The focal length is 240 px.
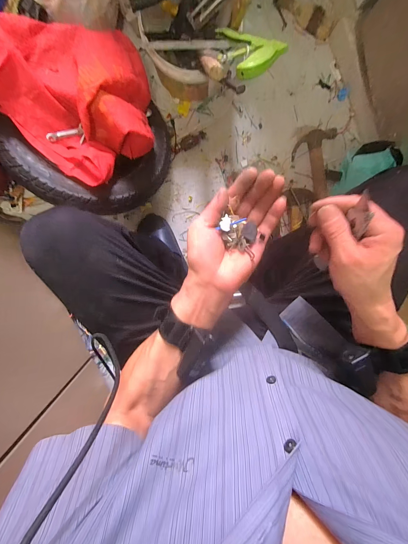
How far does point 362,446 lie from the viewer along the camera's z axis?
7.93 inches

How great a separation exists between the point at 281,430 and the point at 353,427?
0.066m

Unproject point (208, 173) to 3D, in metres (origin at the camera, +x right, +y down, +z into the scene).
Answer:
(0.013, -0.301, 0.724)

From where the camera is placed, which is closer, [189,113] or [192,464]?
[192,464]

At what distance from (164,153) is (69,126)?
0.717ft

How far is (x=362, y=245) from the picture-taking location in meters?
0.246

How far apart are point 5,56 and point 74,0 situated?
0.745 feet

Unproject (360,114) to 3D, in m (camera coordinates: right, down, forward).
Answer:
(0.458, -0.462, 0.696)

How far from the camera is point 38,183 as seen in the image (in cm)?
50.1

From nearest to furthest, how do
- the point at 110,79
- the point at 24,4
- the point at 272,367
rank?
the point at 272,367, the point at 110,79, the point at 24,4

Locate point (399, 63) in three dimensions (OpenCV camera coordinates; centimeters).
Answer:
(42.4, -45.0, 51.4)

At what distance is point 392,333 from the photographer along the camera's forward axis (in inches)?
10.63

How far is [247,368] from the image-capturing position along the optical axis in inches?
11.63

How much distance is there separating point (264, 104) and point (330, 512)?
33.27 inches

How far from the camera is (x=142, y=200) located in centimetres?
59.9

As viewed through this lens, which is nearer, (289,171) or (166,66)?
(166,66)

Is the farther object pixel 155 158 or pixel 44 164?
pixel 155 158

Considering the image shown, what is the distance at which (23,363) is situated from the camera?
1.873 ft

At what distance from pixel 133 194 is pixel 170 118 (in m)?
0.293

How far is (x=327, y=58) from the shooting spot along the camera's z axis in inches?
26.90

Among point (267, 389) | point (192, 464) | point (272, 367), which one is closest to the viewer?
point (192, 464)

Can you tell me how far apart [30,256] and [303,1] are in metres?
0.936

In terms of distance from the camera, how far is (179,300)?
309 mm
